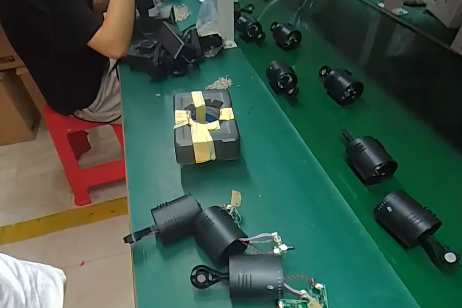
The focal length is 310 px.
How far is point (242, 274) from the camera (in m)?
0.38
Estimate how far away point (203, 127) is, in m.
0.56
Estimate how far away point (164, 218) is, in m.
0.44
